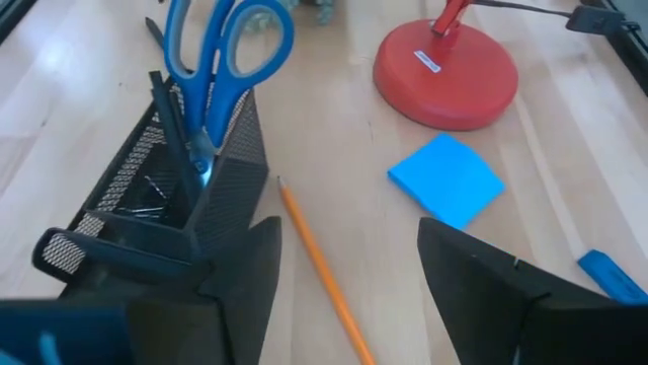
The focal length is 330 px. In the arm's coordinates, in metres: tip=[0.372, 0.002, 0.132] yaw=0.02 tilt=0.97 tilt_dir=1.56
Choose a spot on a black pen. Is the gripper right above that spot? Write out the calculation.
Black pen: at (173, 121)
Where the gripper would land: (328, 328)
Offset right in the picture ≈ -0.097 m
Offset up in the picture ≈ 0.092 m
Picture right, in the arm's axes = (cos(yaw), sin(yaw)) = (cos(0.02), sin(0.02)) = (1.000, 0.020)
Picture up, in the arm's axes = (-sin(yaw), cos(yaw)) = (-0.020, 1.000)
Move = offset right * picture right + offset up * picture up = -0.097 * (1.000, 0.020) + 0.092 * (-0.020, 1.000) = (-0.099, 0.090) m
Target = tip + move = (0.372, 0.002) + (-0.099, 0.090) = (0.273, 0.092) m
Length of the move = sqrt((-0.099)^2 + 0.090^2) = 0.134 m
Lined up (within 0.02 m)? 0.134 >= 0.02, so no
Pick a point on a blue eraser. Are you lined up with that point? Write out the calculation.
Blue eraser: at (613, 274)
Where the gripper would land: (328, 328)
Offset right in the picture ≈ 0.220 m
Offset up in the picture ≈ 0.039 m
Picture right, in the arm's axes = (cos(yaw), sin(yaw)) = (cos(0.02), sin(0.02)) = (1.000, 0.020)
Picture up, in the arm's axes = (-sin(yaw), cos(yaw)) = (-0.020, 1.000)
Move = offset right * picture right + offset up * picture up = 0.220 * (1.000, 0.020) + 0.039 * (-0.020, 1.000) = (0.219, 0.043) m
Target = tip + move = (0.372, 0.002) + (0.219, 0.043) = (0.591, 0.045) m
Length of the move = sqrt(0.219^2 + 0.043^2) = 0.223 m
Lined up (within 0.02 m)? 0.223 >= 0.02, so no
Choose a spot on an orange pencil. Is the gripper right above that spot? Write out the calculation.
Orange pencil: at (319, 265)
Where the gripper would land: (328, 328)
Offset right in the picture ≈ -0.006 m
Offset up in the picture ≈ 0.042 m
Picture right, in the arm's axes = (cos(yaw), sin(yaw)) = (cos(0.02), sin(0.02)) = (1.000, 0.020)
Picture up, in the arm's axes = (-sin(yaw), cos(yaw)) = (-0.020, 1.000)
Move = offset right * picture right + offset up * picture up = -0.006 * (1.000, 0.020) + 0.042 * (-0.020, 1.000) = (-0.007, 0.042) m
Target = tip + move = (0.372, 0.002) + (-0.007, 0.042) = (0.365, 0.044) m
Length of the move = sqrt((-0.007)^2 + 0.042^2) = 0.043 m
Lined up (within 0.02 m)? 0.043 >= 0.02, so no
